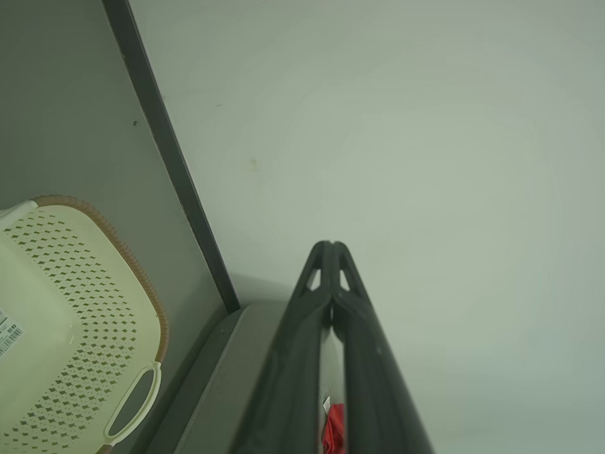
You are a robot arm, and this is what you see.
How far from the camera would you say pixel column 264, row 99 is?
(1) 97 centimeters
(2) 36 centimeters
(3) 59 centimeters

(3) 59 centimeters

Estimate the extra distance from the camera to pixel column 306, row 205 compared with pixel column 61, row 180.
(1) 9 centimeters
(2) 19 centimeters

(2) 19 centimeters

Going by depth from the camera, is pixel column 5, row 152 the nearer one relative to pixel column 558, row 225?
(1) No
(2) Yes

(2) Yes

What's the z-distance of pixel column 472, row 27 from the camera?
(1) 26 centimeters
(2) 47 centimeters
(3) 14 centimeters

(2) 47 centimeters

